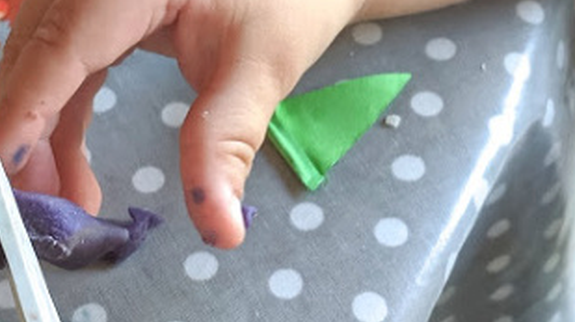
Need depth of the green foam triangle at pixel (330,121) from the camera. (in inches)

14.1 inches

